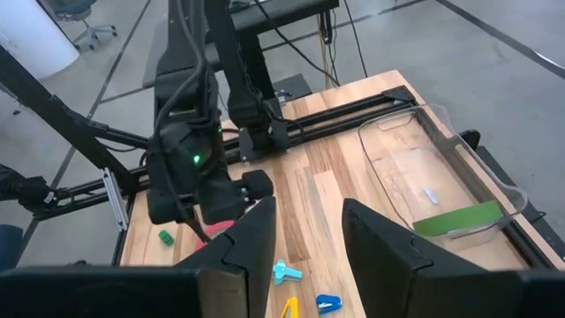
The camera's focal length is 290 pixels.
Tell me the distance between the camera and pixel column 392, row 56. Give it in feet. Just the number.
7.6
Tell me the distance between the camera and pixel column 71, row 76. Give it in feet. Just the number.
12.2
Tell me the distance between the camera and pixel column 342, row 15. Give it in feet. Just the number.
9.8
Tell me the distance between the camera and pixel column 73, row 99. Give it in feet. Just the number.
10.6
Tell me the distance between the camera and pixel column 290, row 83. Give it in feet. Just the number.
7.1
